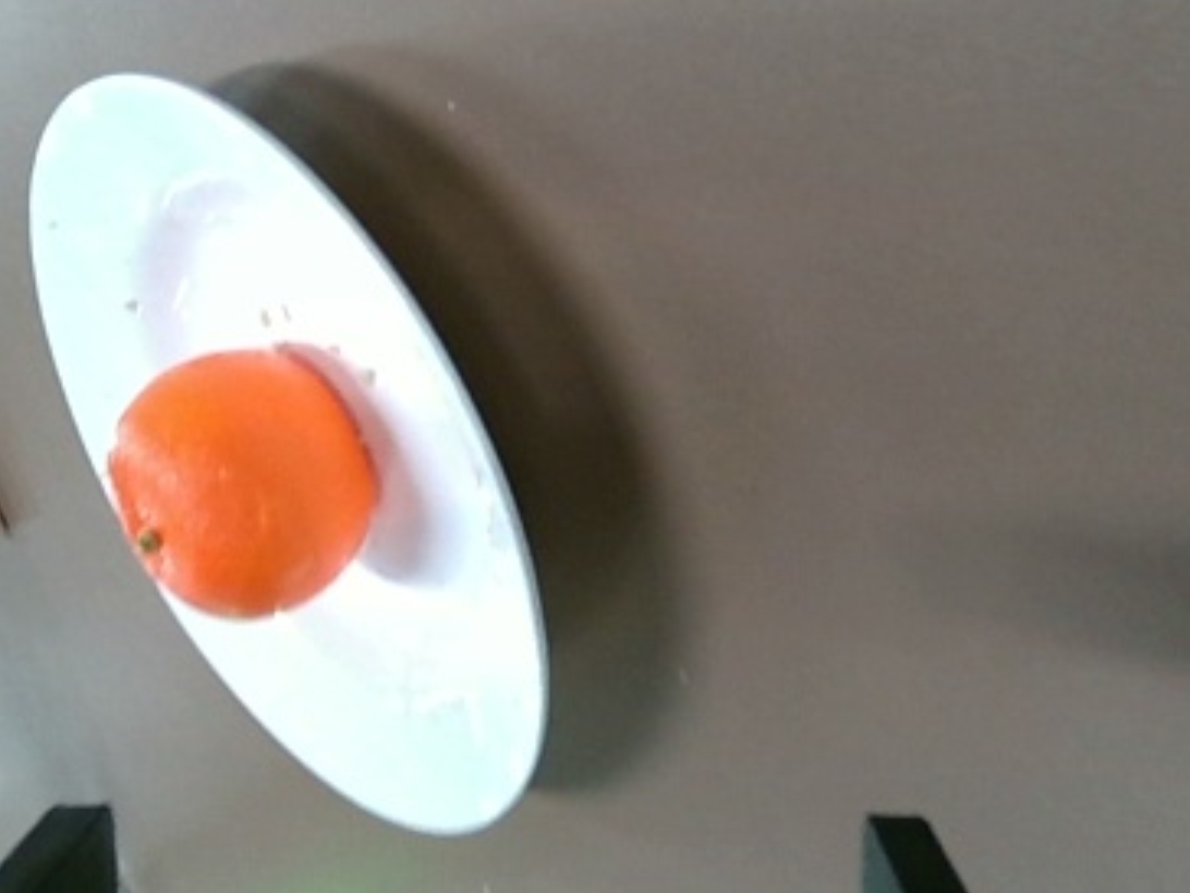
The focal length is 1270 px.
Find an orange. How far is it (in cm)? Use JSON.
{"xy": [243, 482], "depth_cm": 31.8}
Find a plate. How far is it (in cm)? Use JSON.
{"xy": [168, 230], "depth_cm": 35.7}
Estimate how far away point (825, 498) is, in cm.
24.6
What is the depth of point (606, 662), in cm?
32.1
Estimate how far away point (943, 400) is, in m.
0.22
